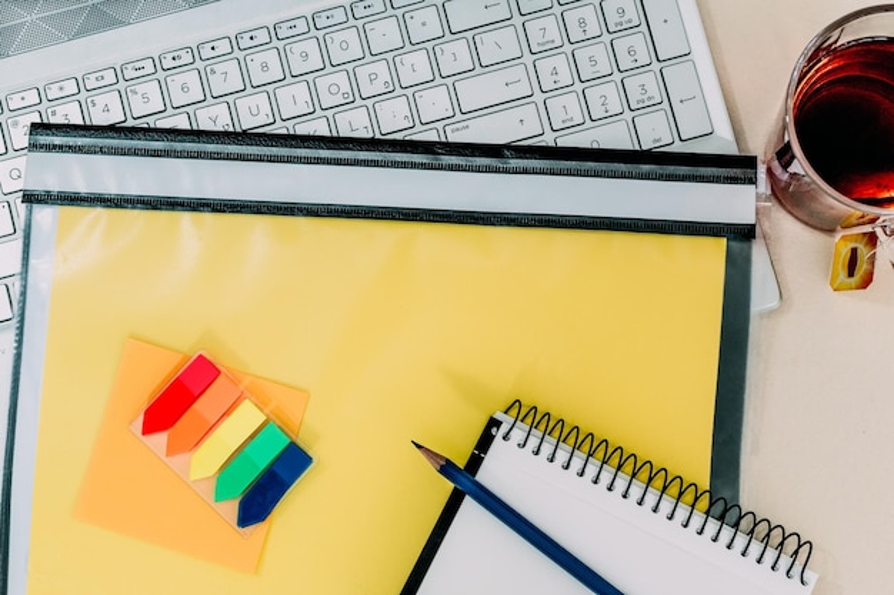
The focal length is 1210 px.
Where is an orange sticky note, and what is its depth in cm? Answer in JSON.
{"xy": [152, 482], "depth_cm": 49.5}
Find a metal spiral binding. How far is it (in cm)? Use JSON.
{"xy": [661, 485], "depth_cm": 49.6}
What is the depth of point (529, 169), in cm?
49.6
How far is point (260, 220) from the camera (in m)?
0.50
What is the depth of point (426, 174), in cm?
49.8
